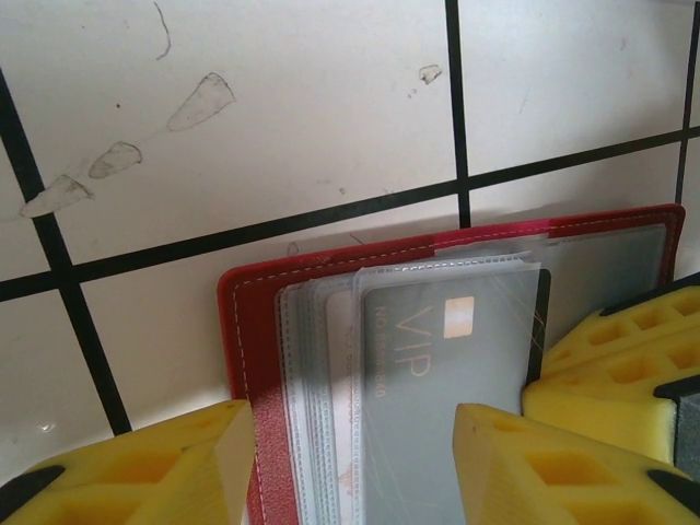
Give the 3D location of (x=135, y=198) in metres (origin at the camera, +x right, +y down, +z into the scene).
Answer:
(-0.044, -0.014, 0.090)

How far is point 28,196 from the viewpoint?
3.23 inches

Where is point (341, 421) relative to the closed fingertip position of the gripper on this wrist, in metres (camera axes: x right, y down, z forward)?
(-0.003, 0.007, 0.019)

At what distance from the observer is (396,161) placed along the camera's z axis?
0.112 meters

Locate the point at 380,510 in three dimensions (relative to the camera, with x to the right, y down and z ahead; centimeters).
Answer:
(0.9, 7.1, 12.5)

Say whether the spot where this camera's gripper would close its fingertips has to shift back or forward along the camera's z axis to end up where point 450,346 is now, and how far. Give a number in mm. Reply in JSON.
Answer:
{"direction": "forward", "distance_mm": 23}

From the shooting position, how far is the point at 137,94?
0.085 metres

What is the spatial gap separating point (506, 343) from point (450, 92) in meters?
0.071

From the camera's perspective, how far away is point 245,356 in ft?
0.332

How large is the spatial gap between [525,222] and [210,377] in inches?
3.88

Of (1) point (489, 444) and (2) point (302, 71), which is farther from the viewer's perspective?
(2) point (302, 71)

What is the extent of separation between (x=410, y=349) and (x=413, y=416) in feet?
0.068

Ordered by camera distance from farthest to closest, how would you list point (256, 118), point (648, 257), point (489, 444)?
point (648, 257)
point (256, 118)
point (489, 444)

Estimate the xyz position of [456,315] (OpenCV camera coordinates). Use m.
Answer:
(0.029, 0.013, 0.115)

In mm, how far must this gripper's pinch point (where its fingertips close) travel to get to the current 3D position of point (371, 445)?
29

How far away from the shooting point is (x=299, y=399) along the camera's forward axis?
0.354 ft

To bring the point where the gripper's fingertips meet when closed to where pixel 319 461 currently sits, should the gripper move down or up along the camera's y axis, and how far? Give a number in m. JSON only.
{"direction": "down", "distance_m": 0.018}

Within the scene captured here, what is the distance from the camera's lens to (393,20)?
0.337 feet

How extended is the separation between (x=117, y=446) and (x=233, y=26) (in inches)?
3.26

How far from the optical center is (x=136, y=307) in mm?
95

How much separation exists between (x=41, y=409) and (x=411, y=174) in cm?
10.2

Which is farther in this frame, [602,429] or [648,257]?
[648,257]

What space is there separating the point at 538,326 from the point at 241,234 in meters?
0.087

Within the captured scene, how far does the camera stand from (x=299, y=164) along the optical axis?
0.334 feet

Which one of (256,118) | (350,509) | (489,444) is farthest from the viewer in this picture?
(350,509)

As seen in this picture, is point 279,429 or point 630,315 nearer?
point 279,429

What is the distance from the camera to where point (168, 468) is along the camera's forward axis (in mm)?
71
